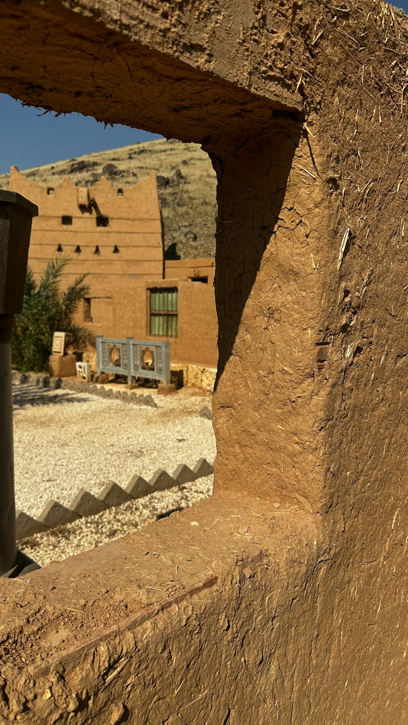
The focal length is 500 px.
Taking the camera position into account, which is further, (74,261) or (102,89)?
(74,261)

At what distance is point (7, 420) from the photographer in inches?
121

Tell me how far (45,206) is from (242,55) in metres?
18.3

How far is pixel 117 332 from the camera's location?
12.7 m

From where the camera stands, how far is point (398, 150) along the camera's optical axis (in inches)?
76.1

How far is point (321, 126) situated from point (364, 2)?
20.6 inches

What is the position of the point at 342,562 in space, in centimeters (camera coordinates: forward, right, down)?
(186, 51, 74)

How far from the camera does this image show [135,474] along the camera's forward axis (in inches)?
211

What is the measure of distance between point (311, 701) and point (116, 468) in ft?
14.4

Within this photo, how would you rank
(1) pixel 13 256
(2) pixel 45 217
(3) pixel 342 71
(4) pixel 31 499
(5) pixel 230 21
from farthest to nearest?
(2) pixel 45 217 → (4) pixel 31 499 → (1) pixel 13 256 → (3) pixel 342 71 → (5) pixel 230 21

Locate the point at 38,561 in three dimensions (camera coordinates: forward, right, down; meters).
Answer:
(3.85, -1.27, 1.53)

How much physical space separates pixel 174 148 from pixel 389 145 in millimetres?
65664

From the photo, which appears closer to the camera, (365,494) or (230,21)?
(230,21)

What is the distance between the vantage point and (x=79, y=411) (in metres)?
9.01

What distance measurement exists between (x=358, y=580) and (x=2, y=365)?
2.29 m

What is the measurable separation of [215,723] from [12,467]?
2.07 meters

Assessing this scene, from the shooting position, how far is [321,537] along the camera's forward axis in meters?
1.73

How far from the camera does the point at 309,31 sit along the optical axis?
1523 millimetres

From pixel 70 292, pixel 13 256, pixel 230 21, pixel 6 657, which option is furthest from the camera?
pixel 70 292

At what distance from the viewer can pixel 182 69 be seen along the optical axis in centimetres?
121

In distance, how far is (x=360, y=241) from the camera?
5.82 feet

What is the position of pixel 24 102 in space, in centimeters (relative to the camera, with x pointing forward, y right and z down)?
(133, -48, -69)

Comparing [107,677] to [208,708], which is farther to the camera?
[208,708]
